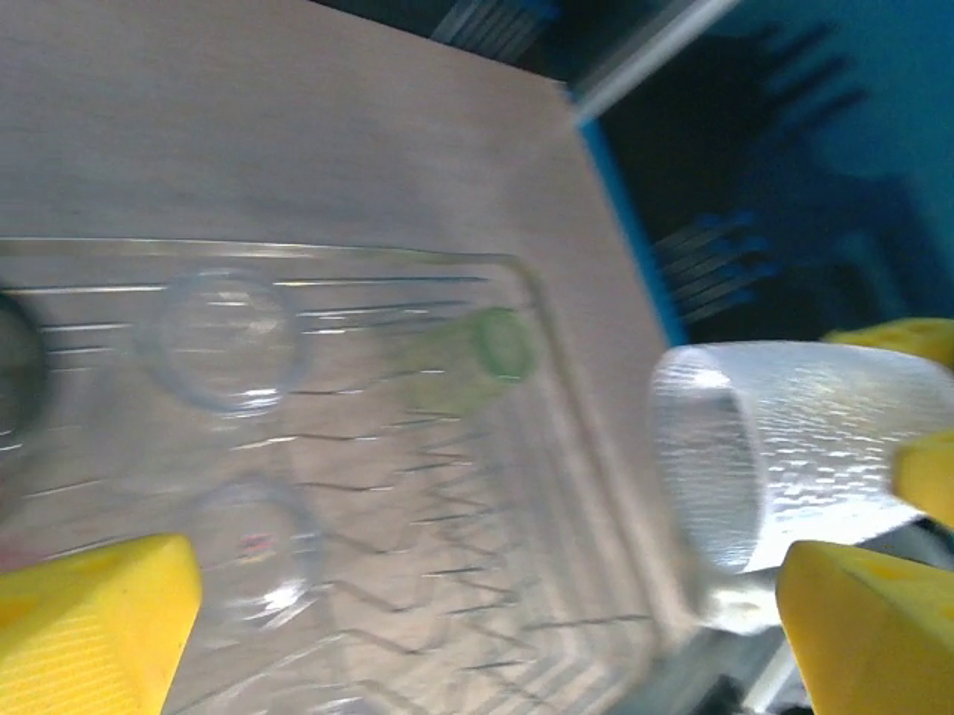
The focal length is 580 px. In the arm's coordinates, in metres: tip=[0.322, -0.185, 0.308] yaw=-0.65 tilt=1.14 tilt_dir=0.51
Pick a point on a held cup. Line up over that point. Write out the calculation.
Held cup: pixel (775, 462)
Going straight down, the gripper lands at: (105, 639)
Gap right in the picture ≈ 0.101 m
Gap up in the picture ≈ 0.039 m
Picture right, in the arm's axes = (cos(yaw), sin(yaw)) = (cos(-0.65), sin(-0.65)) = (0.796, -0.605)
Picture up, in the arm's axes = (-sin(yaw), cos(yaw)) = (0.605, 0.796)
Move = gap right * picture right + gap up * picture up = 0.101 * (0.796, -0.605) + 0.039 * (0.605, 0.796) = (0.104, -0.030) m
Goal = tip + move = (0.322, -0.185) + (0.104, -0.030) = (0.426, -0.215) m
Length of the move = sqrt(0.104^2 + (-0.030)^2) = 0.108 m
Lined up before the move (within 0.02 m)? 0.108 >= 0.02, so no
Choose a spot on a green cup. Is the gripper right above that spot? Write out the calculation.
Green cup: pixel (485, 350)
Going straight down, the gripper lands at: (105, 639)
Gap right in the picture ≈ 0.155 m
Gap up in the picture ≈ 0.178 m
Picture right, in the arm's axes = (cos(yaw), sin(yaw)) = (cos(-0.65), sin(-0.65)) = (0.796, -0.605)
Picture up, in the arm's axes = (-sin(yaw), cos(yaw)) = (0.605, 0.796)
Move = gap right * picture right + gap up * picture up = 0.155 * (0.796, -0.605) + 0.178 * (0.605, 0.796) = (0.231, 0.048) m
Goal = tip + move = (0.322, -0.185) + (0.231, 0.048) = (0.553, -0.137) m
Length of the move = sqrt(0.231^2 + 0.048^2) = 0.236 m
Lined up (within 0.02 m)? 0.236 >= 0.02, so no
